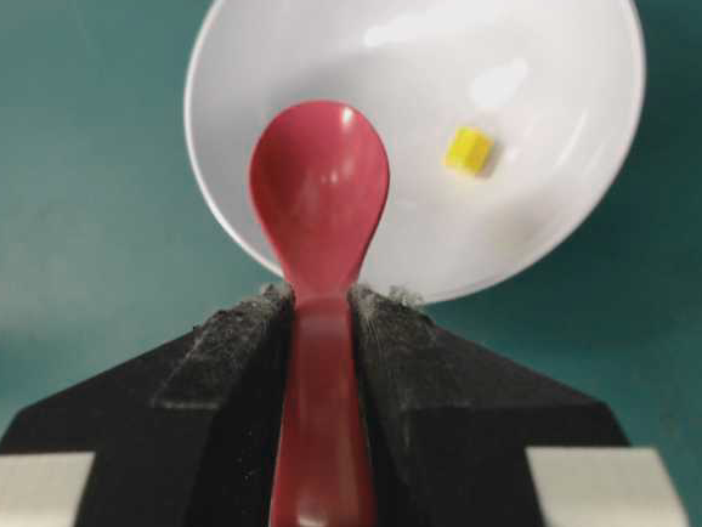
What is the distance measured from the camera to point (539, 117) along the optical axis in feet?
0.981

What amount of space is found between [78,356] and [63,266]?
4.3 cm

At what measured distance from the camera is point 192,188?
0.355 m

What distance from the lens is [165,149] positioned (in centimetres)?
36.2

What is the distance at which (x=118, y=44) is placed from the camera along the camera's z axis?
14.99 inches

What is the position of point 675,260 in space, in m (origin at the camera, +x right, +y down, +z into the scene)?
(0.121, -0.001, 0.296)

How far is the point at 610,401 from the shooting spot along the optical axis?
29.2 cm

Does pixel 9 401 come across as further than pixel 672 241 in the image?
Yes

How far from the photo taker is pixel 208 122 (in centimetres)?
28.4

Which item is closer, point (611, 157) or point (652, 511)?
point (652, 511)

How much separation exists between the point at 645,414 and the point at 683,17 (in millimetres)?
157

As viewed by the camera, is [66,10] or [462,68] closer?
[462,68]

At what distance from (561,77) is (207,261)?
0.542 feet

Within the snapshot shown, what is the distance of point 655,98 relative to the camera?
1.020 feet

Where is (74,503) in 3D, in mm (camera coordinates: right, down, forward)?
(-25, 22, 72)

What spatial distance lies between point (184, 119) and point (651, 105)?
0.659 ft

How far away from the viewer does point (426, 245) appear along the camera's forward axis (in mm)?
293
